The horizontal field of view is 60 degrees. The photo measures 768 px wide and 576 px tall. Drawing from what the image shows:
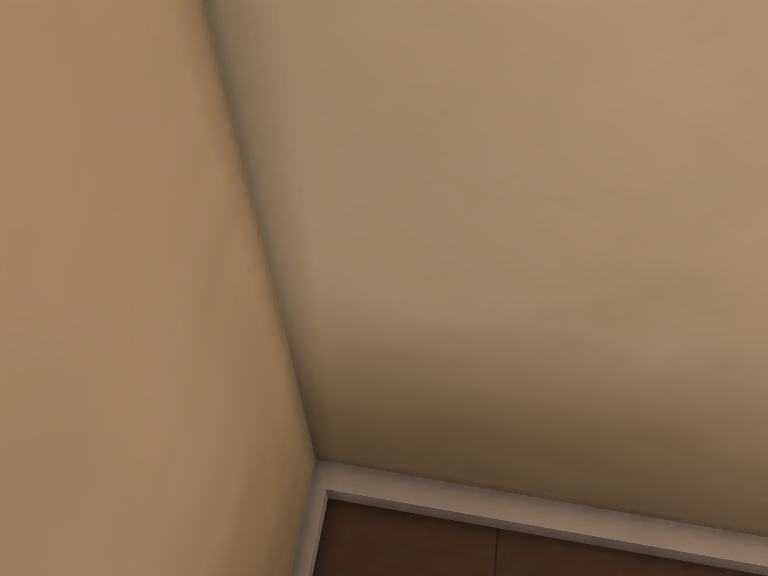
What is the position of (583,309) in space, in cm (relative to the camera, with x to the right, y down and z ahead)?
(17.9, 1.9, 60.1)

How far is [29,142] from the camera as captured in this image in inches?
9.27

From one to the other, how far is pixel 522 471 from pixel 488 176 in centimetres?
74.0

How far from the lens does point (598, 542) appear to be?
48.25 inches

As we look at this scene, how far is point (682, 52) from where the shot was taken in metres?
0.35

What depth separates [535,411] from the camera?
841mm

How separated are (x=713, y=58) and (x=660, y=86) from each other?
3.0cm

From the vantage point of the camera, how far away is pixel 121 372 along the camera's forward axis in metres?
0.34

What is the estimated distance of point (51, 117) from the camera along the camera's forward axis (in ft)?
0.81

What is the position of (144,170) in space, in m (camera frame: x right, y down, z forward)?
(-0.118, -0.058, 0.331)

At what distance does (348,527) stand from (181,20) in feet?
3.56

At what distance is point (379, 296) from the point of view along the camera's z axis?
643 mm

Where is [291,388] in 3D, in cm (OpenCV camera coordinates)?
(-11.8, 12.8, 85.7)

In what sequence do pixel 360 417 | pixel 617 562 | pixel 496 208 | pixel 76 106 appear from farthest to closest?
1. pixel 617 562
2. pixel 360 417
3. pixel 496 208
4. pixel 76 106

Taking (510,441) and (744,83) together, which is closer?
(744,83)

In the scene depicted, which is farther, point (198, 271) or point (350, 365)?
point (350, 365)

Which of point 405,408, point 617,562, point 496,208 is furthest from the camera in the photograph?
point 617,562

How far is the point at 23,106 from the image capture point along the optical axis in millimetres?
229

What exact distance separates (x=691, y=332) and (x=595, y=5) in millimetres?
367

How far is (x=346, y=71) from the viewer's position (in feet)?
1.32

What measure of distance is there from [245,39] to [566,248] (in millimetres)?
283

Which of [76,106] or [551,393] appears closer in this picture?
[76,106]

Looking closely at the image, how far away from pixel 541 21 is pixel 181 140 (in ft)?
0.67
